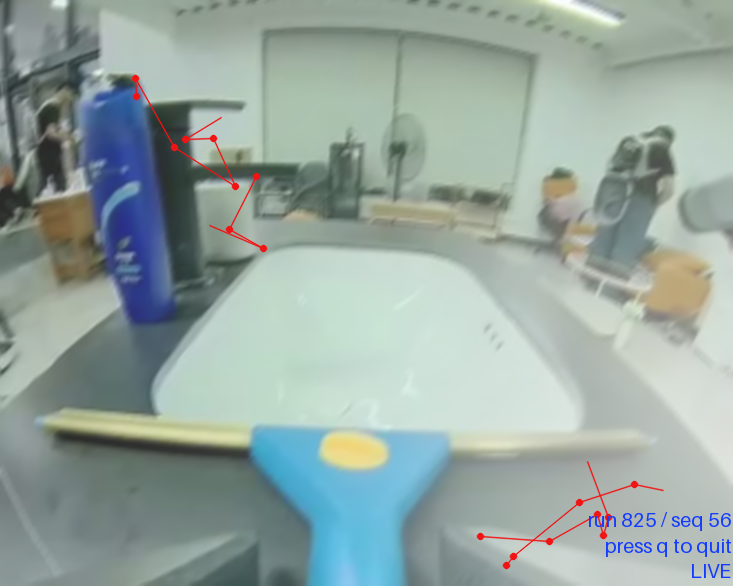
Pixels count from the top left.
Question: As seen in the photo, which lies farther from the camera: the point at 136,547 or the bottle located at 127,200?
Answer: the bottle located at 127,200

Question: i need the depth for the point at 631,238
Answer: 239.0 centimetres

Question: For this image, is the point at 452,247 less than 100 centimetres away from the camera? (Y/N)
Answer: Y

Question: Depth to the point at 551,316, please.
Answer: 34.8 centimetres

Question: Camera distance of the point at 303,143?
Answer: 450.8 centimetres

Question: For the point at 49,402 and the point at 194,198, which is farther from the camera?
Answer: the point at 194,198

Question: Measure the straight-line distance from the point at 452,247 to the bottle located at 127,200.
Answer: 49.8 centimetres

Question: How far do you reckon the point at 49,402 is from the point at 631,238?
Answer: 329.2 centimetres

